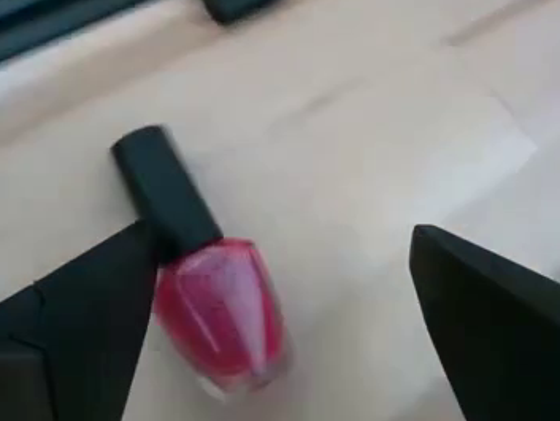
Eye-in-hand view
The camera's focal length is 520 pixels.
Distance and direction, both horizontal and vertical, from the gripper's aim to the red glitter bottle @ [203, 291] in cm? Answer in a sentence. Move 1.8 cm to the left and 0.9 cm down.
